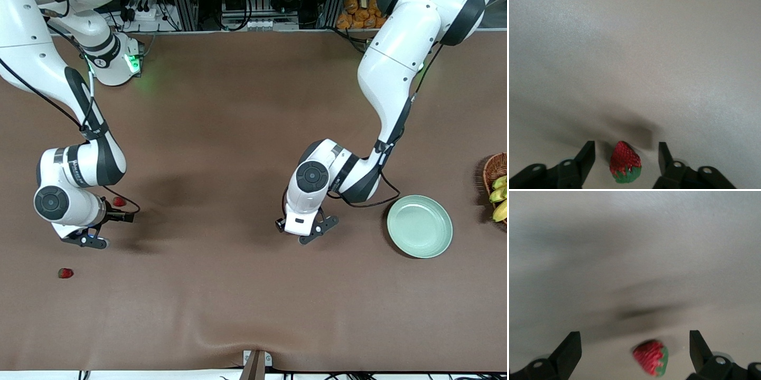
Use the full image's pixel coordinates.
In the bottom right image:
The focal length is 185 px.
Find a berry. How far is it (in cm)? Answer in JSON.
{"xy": [651, 356], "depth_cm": 18.2}
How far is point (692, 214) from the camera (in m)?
0.164
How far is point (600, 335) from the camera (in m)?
0.192
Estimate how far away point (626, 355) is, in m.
0.202
